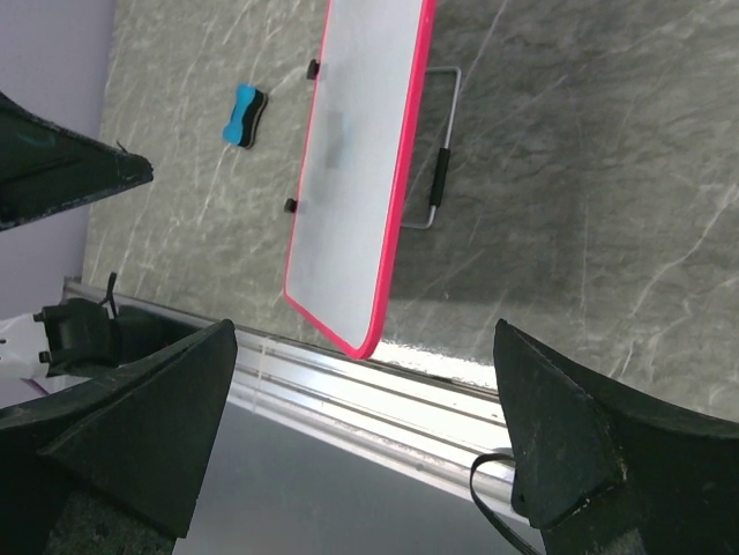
distant one of the small blue eraser, the board:
the small blue eraser
the small blue eraser width estimate:
3.3 cm
the small blue eraser size along longest axis:
7.3 cm
